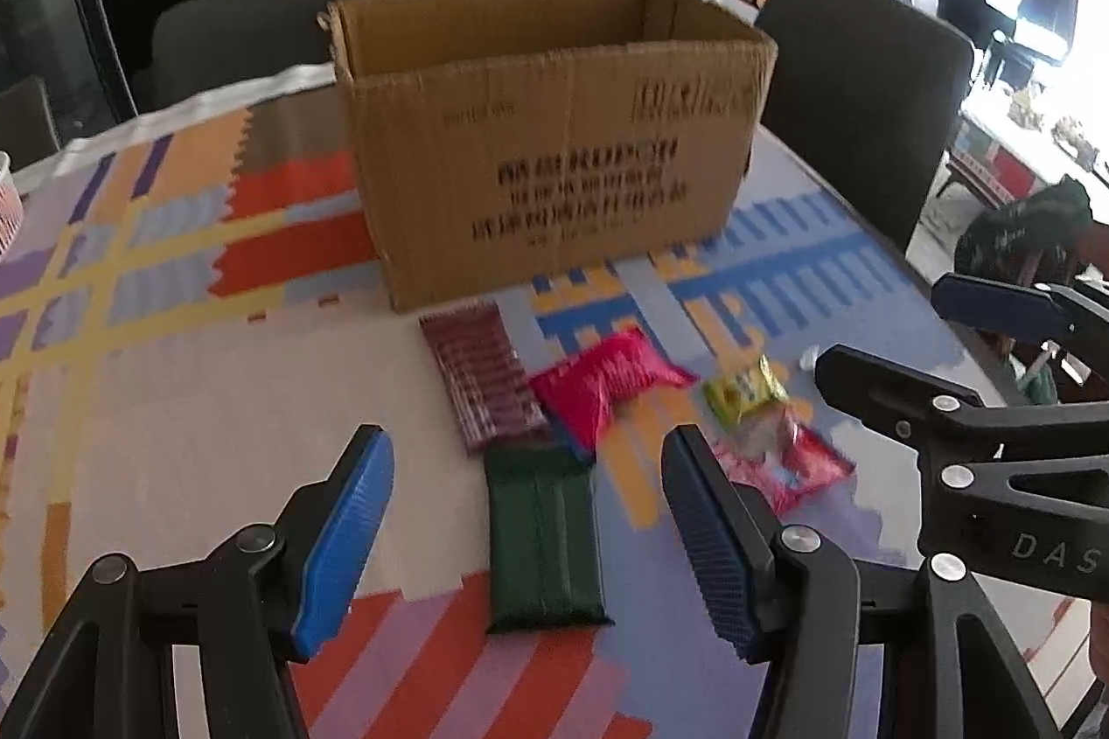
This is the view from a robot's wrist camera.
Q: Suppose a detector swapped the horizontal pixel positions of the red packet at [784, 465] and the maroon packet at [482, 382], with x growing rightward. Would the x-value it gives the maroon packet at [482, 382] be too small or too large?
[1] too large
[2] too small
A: 1
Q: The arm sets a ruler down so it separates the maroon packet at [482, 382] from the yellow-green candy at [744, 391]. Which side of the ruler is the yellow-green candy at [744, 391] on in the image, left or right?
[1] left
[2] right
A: 2
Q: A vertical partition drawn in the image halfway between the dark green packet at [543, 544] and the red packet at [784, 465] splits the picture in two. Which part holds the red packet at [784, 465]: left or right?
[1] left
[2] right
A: 2
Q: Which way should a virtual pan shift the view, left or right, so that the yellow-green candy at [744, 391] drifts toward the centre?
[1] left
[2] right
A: 2
